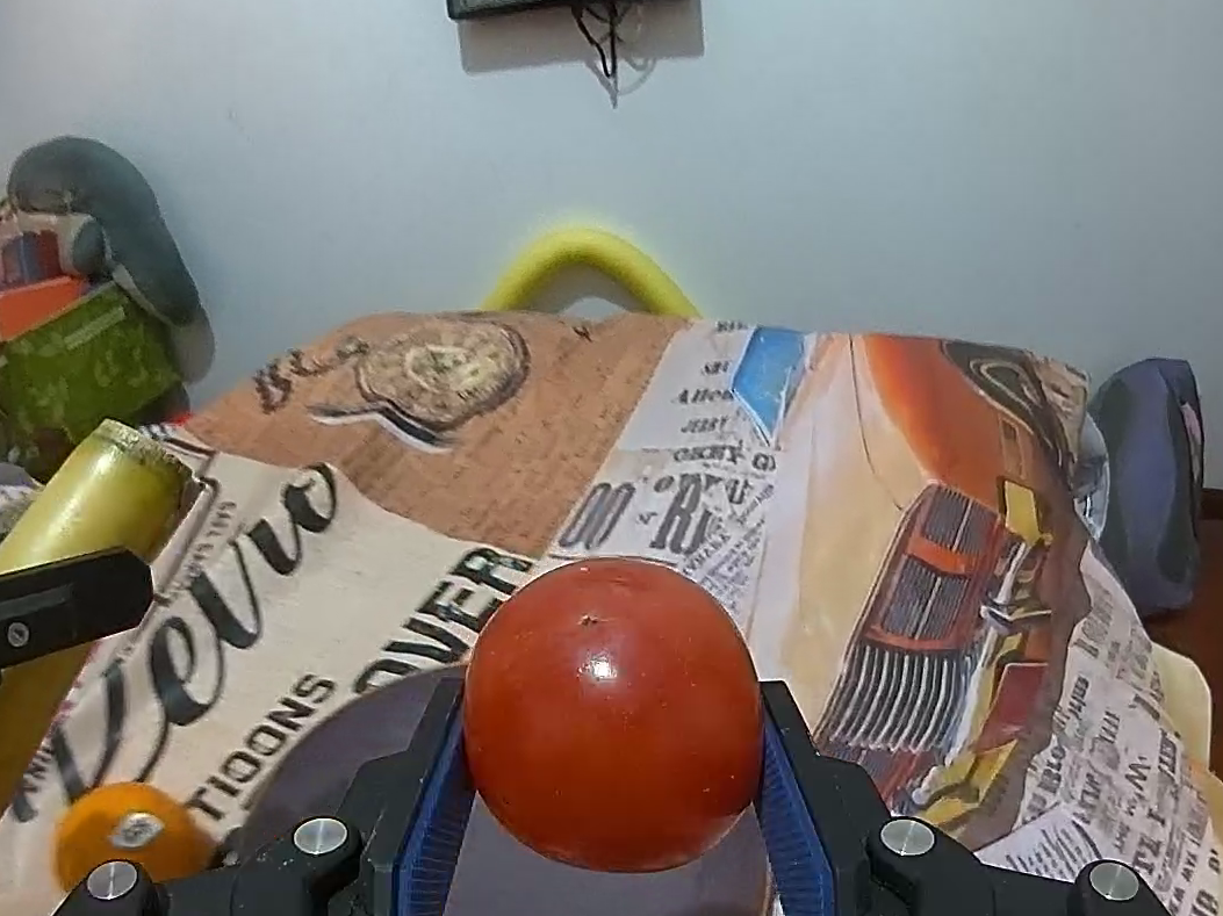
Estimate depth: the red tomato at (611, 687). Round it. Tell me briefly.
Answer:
That's 4 inches.
